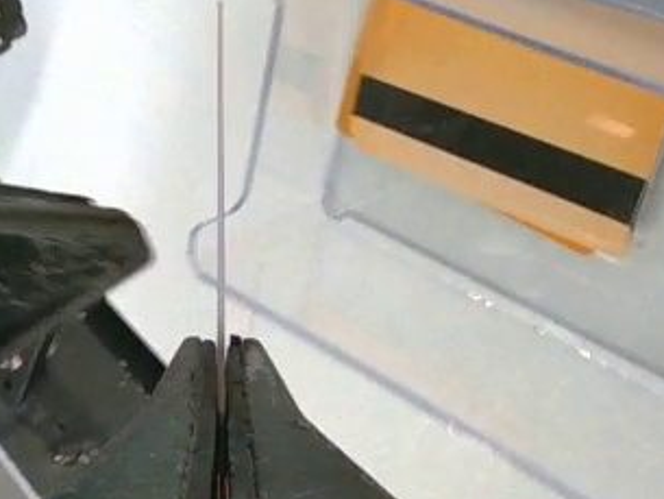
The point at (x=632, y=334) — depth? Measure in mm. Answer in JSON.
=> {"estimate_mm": 263}
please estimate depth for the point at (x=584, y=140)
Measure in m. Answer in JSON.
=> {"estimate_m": 0.252}
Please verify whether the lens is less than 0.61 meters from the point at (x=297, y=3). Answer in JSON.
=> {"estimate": true}
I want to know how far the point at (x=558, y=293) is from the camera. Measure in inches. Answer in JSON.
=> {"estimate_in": 10.7}
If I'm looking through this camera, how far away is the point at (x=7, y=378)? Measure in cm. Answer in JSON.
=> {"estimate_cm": 44.2}
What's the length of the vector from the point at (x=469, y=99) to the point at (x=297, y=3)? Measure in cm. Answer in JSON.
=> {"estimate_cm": 6.8}
